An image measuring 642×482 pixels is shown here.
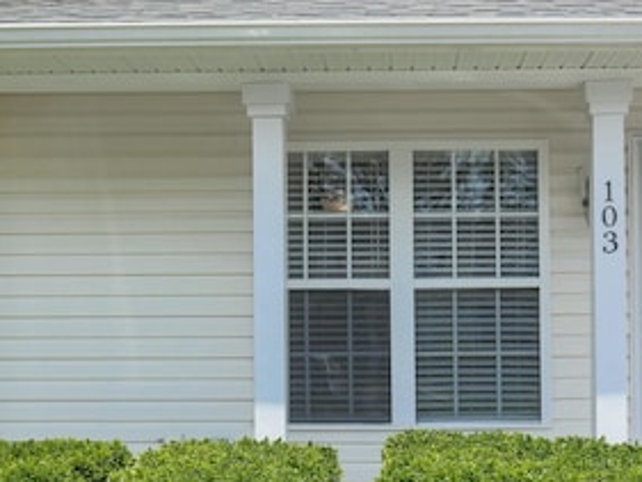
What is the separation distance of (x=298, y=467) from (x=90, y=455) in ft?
3.35

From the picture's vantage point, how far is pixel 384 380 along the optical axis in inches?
229

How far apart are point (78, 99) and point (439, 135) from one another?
2282 mm

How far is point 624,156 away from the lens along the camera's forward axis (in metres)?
5.41

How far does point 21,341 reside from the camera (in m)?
5.96

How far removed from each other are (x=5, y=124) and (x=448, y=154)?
2798 mm

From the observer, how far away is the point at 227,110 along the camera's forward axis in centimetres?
600

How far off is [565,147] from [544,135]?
15cm

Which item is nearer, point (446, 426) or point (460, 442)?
point (460, 442)

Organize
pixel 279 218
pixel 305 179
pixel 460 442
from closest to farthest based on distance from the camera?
pixel 460 442, pixel 279 218, pixel 305 179

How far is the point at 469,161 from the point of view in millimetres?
5919

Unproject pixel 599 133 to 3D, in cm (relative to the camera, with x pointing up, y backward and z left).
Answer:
(58, -502, -151)

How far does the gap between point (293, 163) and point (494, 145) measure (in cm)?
128

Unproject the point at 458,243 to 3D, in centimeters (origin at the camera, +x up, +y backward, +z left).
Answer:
(-2, -586, -87)

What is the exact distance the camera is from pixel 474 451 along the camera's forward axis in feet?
12.9

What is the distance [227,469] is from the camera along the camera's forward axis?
12.1 feet

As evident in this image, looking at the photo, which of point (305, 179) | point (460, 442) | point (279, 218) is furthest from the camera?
point (305, 179)

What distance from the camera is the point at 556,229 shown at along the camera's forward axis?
577cm

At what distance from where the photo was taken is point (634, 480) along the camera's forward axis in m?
3.45

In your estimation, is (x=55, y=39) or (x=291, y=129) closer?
(x=55, y=39)

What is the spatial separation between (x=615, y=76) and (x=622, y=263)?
39.8 inches

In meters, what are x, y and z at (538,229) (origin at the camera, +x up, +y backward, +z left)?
(0.07, -5.80, -1.37)
